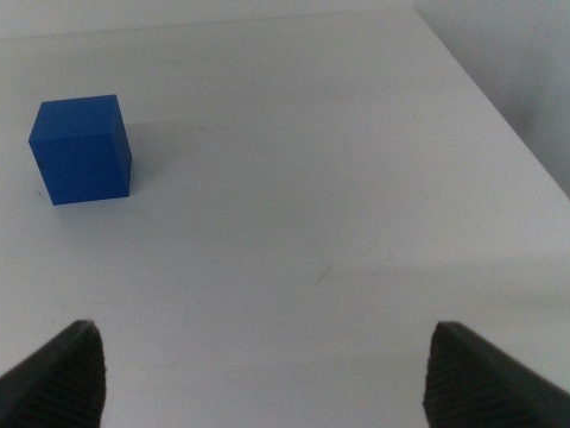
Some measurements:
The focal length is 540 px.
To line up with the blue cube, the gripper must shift left.
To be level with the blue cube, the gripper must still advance 9.2in.
